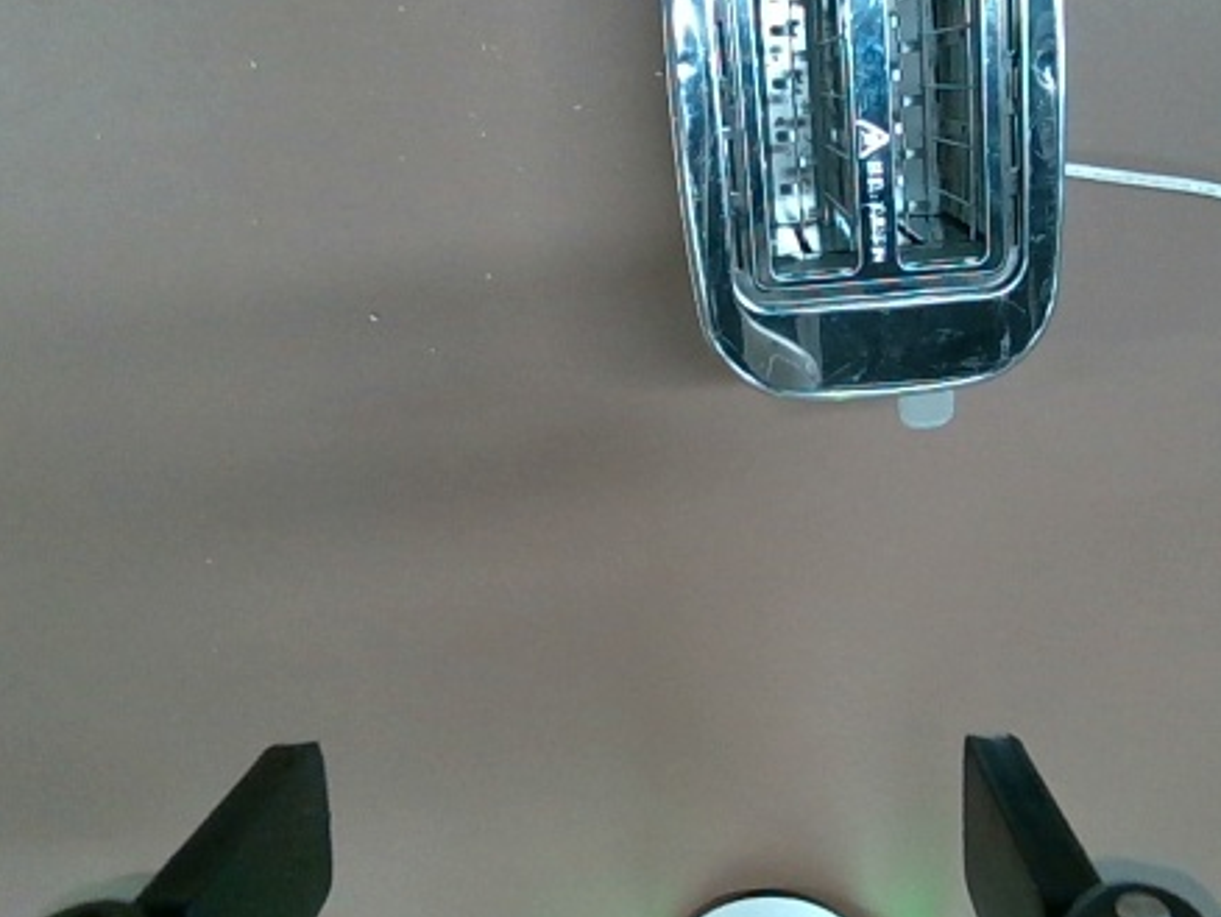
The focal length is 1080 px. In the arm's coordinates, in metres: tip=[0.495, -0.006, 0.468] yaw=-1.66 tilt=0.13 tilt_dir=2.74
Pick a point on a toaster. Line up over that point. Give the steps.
Toaster: at (865, 71)
Going straight down, the gripper lands at: (713, 338)
Gap right in the image ≈ 0.061 m
Gap up in the image ≈ 0.108 m
Image right, in the arm's axes = (cos(yaw), sin(yaw)) = (cos(-1.66), sin(-1.66)) = (-0.089, -0.996)
Image up, in the arm's axes = (-sin(yaw), cos(yaw)) = (0.996, -0.089)
Move = gap right * image right + gap up * image up = 0.061 * (-0.089, -0.996) + 0.108 * (0.996, -0.089) = (0.102, -0.070) m
New position = tip + move = (0.495, -0.006) + (0.102, -0.070) = (0.597, -0.076) m
Distance to move = sqrt(0.102^2 + (-0.070)^2) = 0.124 m
Lined up to begin with (within 0.02 m)? 0.124 >= 0.02, so no
